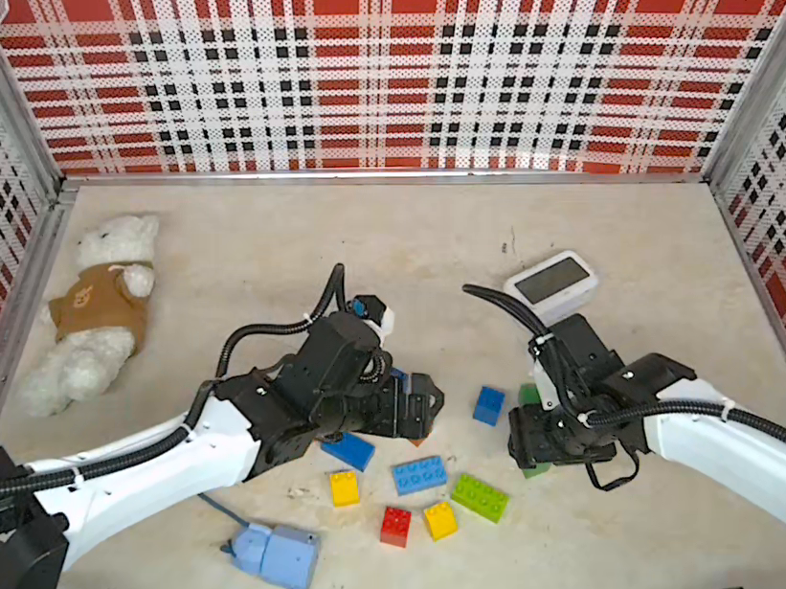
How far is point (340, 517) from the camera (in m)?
0.865
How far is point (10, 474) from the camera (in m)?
0.457
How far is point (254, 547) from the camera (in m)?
0.791
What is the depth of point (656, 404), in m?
0.587
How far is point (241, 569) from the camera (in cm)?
79.7
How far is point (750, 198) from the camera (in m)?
1.187
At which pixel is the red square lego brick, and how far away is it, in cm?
(396, 525), 82.1 cm
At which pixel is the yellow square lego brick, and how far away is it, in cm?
(345, 487), 86.7 cm
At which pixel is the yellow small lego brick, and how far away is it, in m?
(439, 518), 0.848 m
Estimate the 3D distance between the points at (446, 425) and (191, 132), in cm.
66.3
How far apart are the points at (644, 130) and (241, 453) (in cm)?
96.1
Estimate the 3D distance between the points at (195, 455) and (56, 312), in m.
0.568
